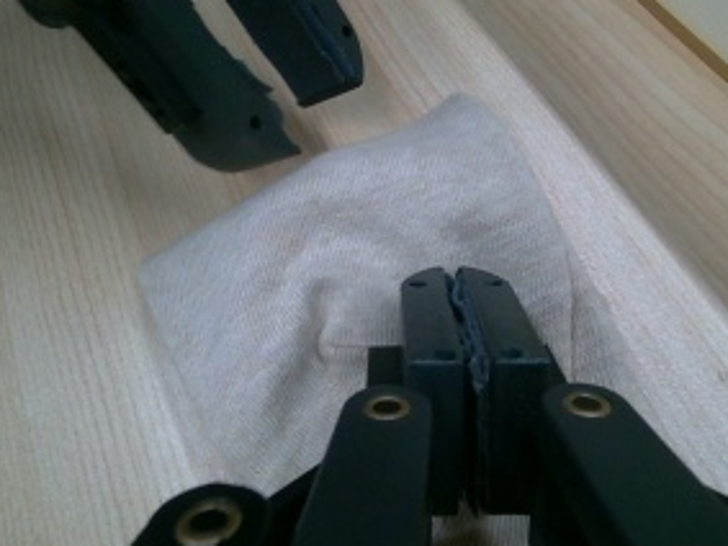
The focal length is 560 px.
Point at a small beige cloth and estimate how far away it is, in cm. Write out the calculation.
Pixel: (273, 292)
Edge pixels: (180, 373), (555, 222)
Size in pixels = sqrt((555 - 180)^2 + (373 - 222)^2) = 404 px
Real size ≈ 8.3 cm
Depth = focal length * real size / size in pixels = 560 * 8.3 / 404 = 11.5 cm
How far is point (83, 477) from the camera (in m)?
0.12
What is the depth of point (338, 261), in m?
0.11
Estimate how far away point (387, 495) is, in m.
0.05
